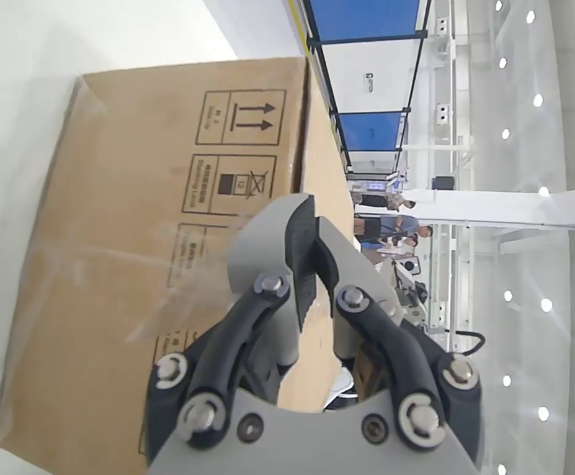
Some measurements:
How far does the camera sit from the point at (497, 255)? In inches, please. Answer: 216.0
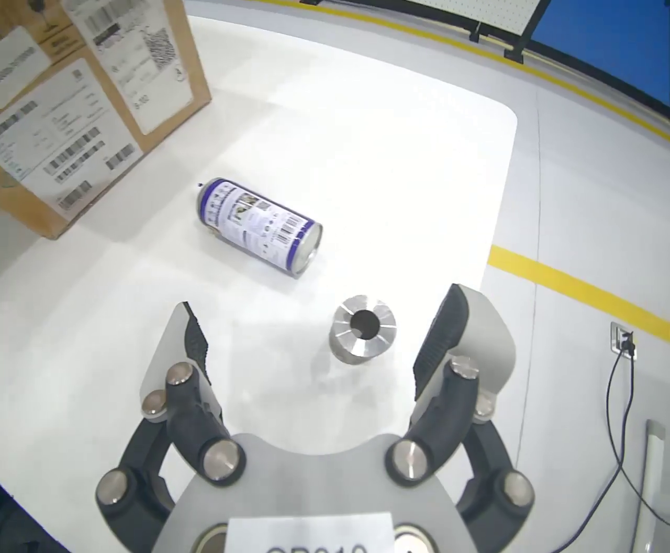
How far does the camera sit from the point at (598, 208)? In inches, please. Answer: 43.0
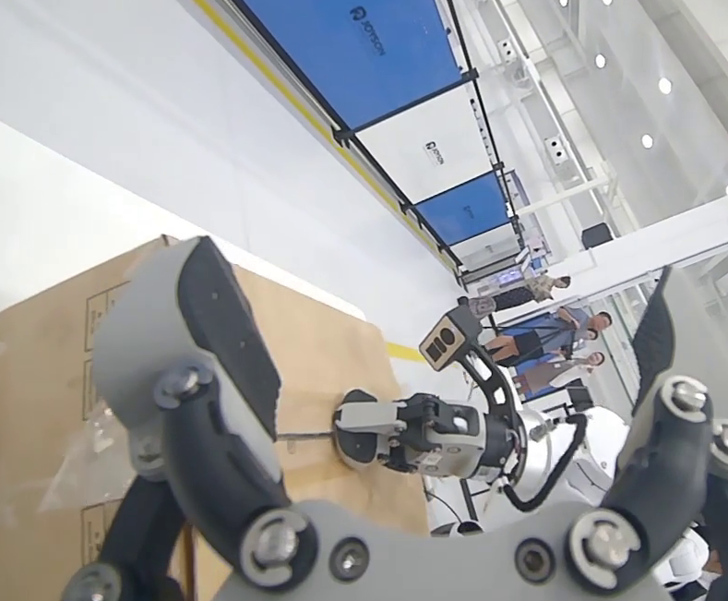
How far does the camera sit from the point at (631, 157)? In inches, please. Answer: 222.0
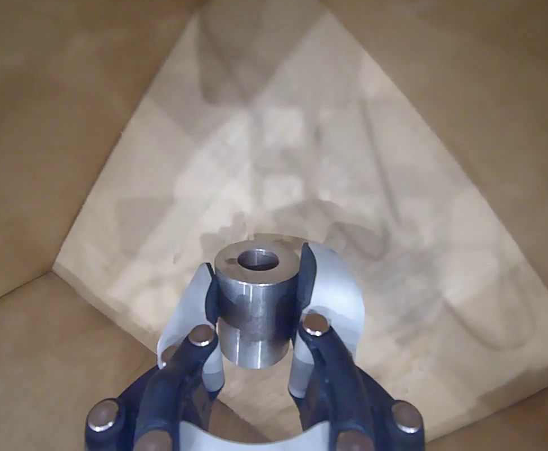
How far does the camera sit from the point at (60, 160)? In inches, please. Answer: 4.8
